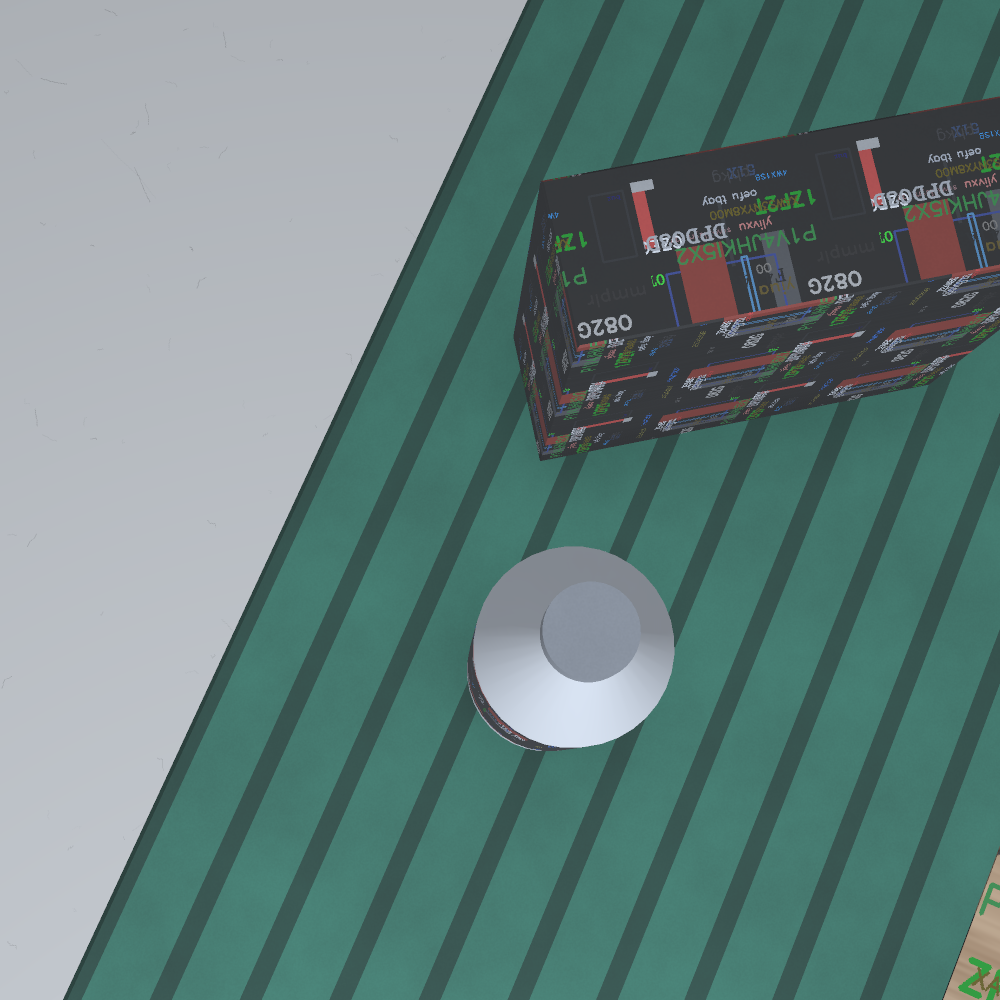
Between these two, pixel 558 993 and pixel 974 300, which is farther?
pixel 558 993

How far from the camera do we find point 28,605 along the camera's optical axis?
1296mm

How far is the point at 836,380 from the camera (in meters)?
0.658

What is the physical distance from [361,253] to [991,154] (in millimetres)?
879

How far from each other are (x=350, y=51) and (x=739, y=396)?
844 mm

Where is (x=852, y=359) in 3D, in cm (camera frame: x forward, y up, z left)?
(62.1, 5.4, -13.7)

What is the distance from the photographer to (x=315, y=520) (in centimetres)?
69.3

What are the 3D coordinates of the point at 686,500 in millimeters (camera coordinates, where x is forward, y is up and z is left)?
(701, 0, -82)

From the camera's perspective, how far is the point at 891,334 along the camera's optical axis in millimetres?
590

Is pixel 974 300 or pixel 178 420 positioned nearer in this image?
pixel 974 300

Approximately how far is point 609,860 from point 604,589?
0.224 meters

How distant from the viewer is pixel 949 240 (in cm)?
52.2

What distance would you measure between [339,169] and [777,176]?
89.1 cm

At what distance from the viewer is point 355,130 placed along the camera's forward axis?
1.373 metres

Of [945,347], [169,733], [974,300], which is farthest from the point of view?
[169,733]

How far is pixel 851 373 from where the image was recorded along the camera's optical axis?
0.649 meters

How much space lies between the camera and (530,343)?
646 mm

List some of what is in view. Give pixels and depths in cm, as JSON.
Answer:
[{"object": "bottle", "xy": [569, 650], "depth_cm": 48.6}]
